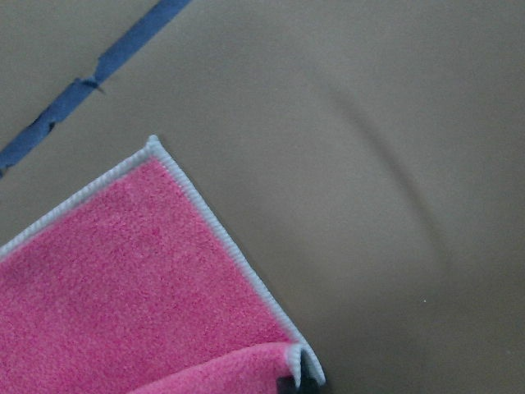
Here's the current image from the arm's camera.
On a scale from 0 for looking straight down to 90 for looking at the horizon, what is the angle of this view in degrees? About 9 degrees.
